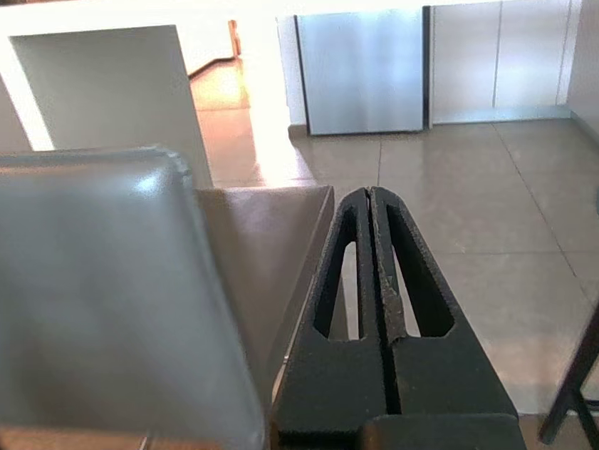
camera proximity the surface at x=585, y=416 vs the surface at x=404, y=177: the surface at x=585, y=416
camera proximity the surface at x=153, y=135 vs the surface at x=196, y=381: the surface at x=196, y=381
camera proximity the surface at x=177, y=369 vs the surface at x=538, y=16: the surface at x=177, y=369
